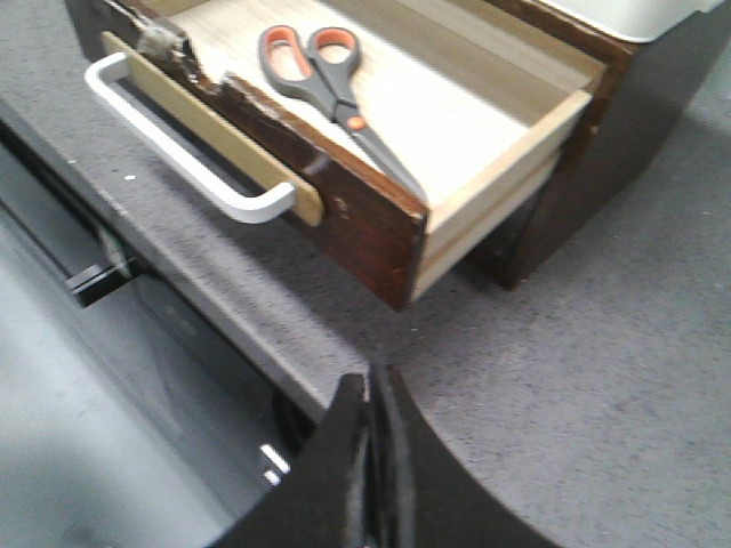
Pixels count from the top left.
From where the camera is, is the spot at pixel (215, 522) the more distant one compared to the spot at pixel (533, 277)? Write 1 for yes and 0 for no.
1
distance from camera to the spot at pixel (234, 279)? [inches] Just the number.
17
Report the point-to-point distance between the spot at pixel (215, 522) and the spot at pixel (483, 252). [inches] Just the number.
36
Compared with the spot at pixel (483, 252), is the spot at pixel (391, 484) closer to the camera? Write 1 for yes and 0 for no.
1
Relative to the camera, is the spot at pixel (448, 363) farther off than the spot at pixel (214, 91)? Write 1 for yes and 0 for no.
1
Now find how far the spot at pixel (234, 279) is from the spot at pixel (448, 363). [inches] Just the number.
7
